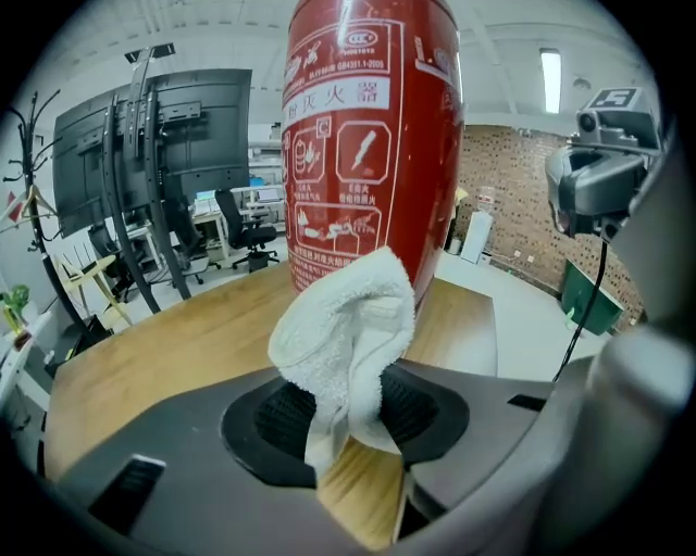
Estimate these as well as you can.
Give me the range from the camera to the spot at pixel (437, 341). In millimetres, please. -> Around 261 millimetres
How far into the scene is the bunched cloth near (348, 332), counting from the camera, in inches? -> Around 3.0 inches
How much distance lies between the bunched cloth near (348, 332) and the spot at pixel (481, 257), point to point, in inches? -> Around 127.9 inches
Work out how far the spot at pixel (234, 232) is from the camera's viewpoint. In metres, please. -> Around 1.608 metres
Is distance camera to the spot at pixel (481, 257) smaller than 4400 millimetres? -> Yep
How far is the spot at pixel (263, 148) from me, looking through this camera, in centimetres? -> Around 248.8 centimetres
